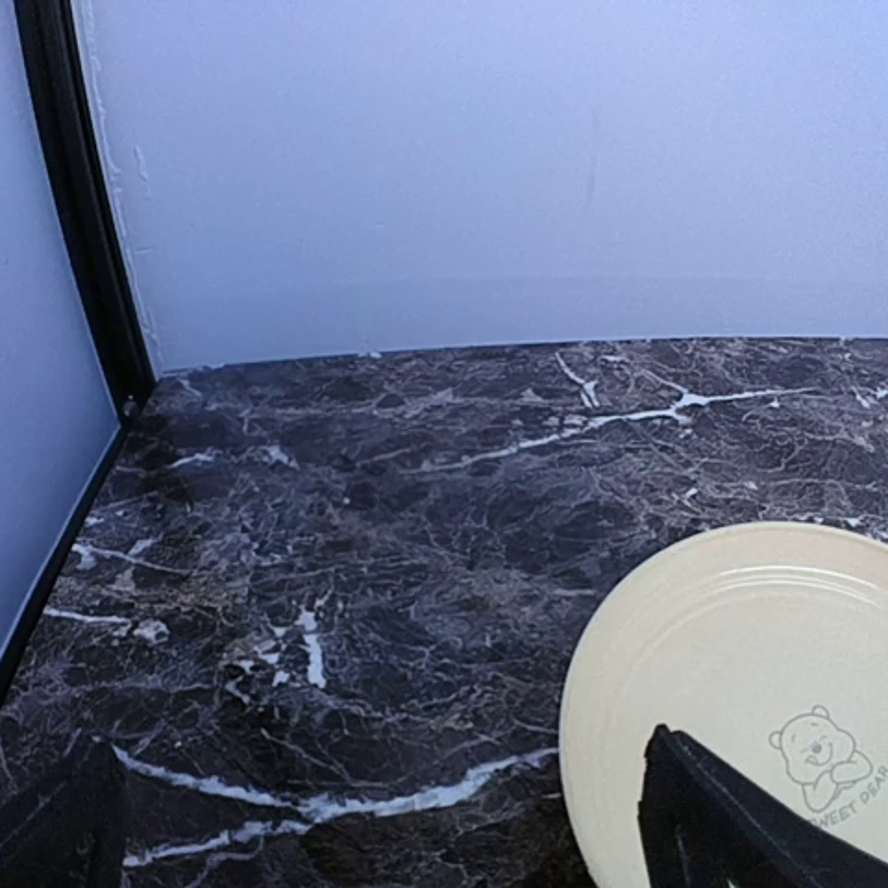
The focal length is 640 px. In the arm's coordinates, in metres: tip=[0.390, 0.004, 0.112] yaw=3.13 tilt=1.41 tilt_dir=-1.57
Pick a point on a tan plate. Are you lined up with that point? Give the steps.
Tan plate: at (805, 648)
Going straight down, the gripper lands: below the picture
Error right in the picture ≈ 0.160 m
Error up in the picture ≈ 0.076 m
Picture right, in the arm's axes = (cos(yaw), sin(yaw)) = (cos(3.13), sin(3.13)) = (-1.000, 0.012)
Picture up, in the arm's axes = (-sin(yaw), cos(yaw)) = (-0.012, -1.000)
Move = error right × picture right + error up × picture up = 0.160 × (-1.000, 0.012) + 0.076 × (-0.012, -1.000) = (-0.161, -0.074) m
New position = tip + move = (0.390, 0.004) + (-0.161, -0.074) = (0.229, -0.070) m
Distance to move = √((-0.161)² + (-0.074)²) = 0.177 m
Lined up (within 0.02 m)? 0.177 ≥ 0.02, so no
